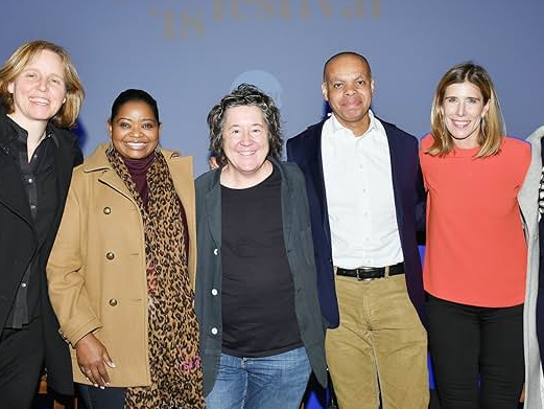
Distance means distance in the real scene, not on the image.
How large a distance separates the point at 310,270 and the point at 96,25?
2.76m

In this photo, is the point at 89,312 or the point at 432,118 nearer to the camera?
the point at 89,312

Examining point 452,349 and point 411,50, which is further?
point 411,50

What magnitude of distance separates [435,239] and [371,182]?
14.5 inches

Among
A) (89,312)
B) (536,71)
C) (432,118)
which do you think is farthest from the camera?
(536,71)

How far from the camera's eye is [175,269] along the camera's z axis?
207 cm

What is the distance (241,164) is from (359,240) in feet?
2.14

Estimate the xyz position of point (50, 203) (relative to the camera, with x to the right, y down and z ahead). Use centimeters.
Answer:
(-83, 0, 204)

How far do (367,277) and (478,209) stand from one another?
0.54m

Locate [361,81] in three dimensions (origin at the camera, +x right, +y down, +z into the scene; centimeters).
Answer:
(39, -54, 237)

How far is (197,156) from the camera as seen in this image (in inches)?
152

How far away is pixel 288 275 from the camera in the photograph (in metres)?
2.00

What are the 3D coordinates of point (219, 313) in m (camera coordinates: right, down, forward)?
(-0.19, 0.40, 1.99)

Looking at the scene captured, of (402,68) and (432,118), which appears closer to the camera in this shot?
(432,118)

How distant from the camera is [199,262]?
204cm

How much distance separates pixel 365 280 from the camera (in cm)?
230

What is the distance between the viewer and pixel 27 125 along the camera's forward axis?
82.0 inches

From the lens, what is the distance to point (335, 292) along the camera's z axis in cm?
229

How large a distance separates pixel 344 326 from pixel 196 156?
6.41 feet

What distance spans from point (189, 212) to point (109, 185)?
32 centimetres

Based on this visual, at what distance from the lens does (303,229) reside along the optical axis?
2.08m

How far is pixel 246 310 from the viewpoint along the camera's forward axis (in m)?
1.98

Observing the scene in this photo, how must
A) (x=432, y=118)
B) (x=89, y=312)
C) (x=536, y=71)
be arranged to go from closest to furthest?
(x=89, y=312)
(x=432, y=118)
(x=536, y=71)
